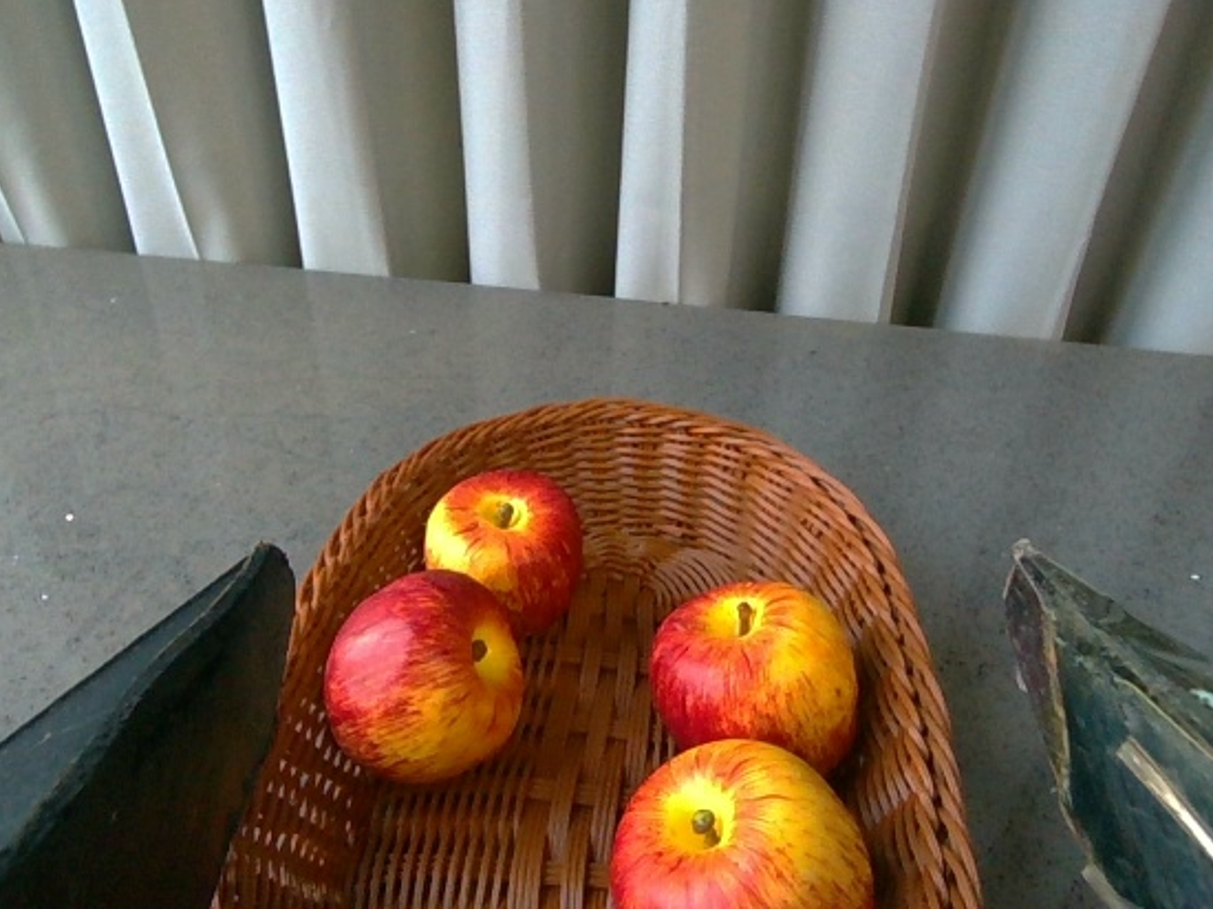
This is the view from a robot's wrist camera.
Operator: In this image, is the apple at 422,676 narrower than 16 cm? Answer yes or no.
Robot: Yes
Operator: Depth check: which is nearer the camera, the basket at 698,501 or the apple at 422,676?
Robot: apple
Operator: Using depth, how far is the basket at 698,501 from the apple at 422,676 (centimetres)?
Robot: 19
